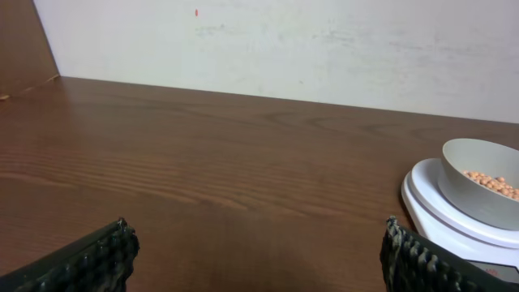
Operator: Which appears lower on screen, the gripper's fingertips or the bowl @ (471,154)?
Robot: In the camera image, the gripper's fingertips appear lower than the bowl @ (471,154).
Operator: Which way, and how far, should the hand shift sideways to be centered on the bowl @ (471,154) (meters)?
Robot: To line the gripper up with the bowl @ (471,154), it needs to move 0.265 m right.
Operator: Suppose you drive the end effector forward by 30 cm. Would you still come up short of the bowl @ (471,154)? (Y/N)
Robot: N
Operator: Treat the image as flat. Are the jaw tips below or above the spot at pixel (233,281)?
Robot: In the image, the jaw tips are above the spot at pixel (233,281).
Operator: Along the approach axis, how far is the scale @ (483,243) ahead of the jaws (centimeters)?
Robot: Looking down the gripper's axis, the fingertips are behind the scale @ (483,243) by 12.6 cm.
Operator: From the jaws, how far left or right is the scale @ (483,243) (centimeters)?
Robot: The lateral offset of the scale @ (483,243) from the gripper fingertips is 22.9 cm right.
